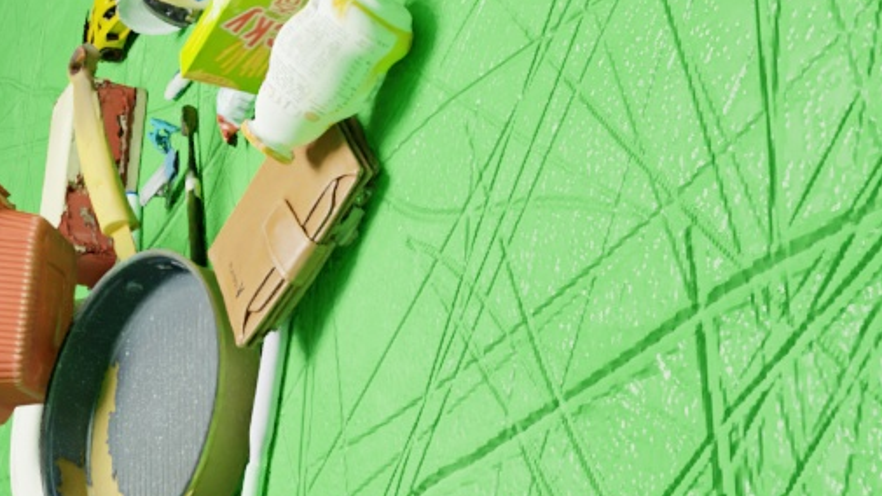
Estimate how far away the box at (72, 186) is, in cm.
134.7
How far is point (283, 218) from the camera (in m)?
0.911
